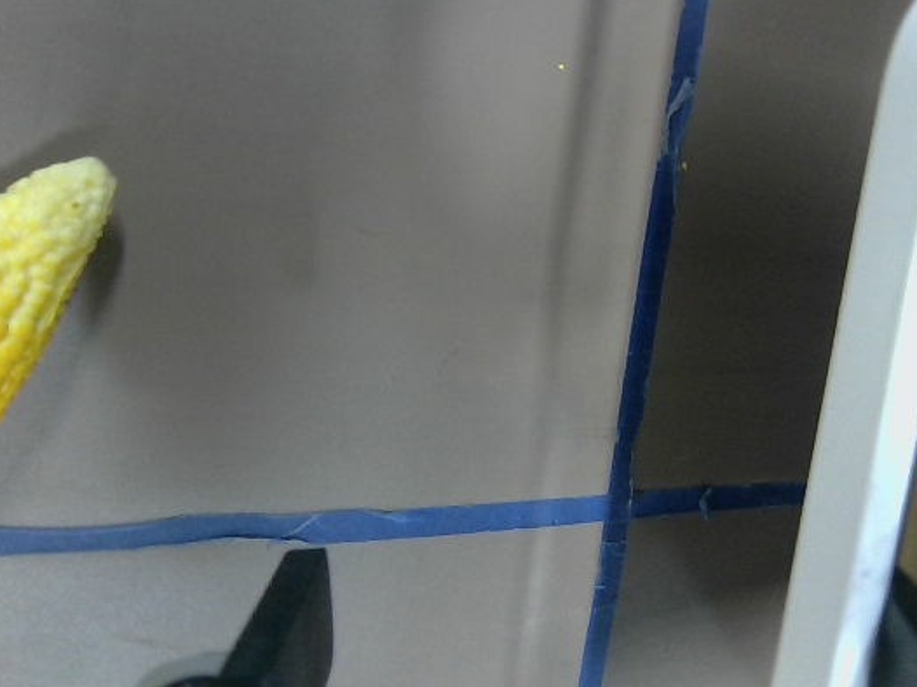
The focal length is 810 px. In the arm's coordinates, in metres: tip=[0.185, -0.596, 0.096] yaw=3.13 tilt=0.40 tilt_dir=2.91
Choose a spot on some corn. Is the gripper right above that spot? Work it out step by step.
Corn: pixel (18, 250)
Spot straight below the gripper: (421, 396)
Error right in the picture ≈ -0.101 m
Error up in the picture ≈ 0.058 m
Picture right, in the arm's axes = (cos(yaw), sin(yaw)) = (cos(3.13), sin(3.13)) = (-1.000, 0.012)
Picture up, in the arm's axes = (-sin(yaw), cos(yaw)) = (-0.012, -1.000)
Move = error right × picture right + error up × picture up = -0.101 × (-1.000, 0.012) + 0.058 × (-0.012, -1.000) = (0.100, -0.059) m
Target = tip + move = (0.185, -0.596) + (0.100, -0.059) = (0.285, -0.655) m
Distance to move = √(0.100² + (-0.059)²) = 0.116 m
Lined up (within 0.02 m)? 0.116 ≥ 0.02, so no
